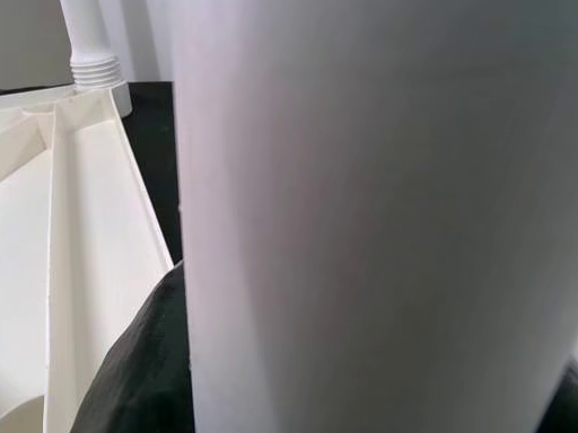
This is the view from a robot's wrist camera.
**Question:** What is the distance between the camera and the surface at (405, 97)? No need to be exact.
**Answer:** around 5 cm

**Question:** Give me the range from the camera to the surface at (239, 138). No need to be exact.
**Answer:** around 5 cm

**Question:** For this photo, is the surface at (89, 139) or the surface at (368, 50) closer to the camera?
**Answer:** the surface at (368, 50)

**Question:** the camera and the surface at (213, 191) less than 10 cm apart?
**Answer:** yes

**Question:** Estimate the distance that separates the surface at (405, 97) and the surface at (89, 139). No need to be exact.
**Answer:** around 49 cm

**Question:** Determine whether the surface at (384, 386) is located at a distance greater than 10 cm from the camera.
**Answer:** no

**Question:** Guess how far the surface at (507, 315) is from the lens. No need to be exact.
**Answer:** around 6 cm

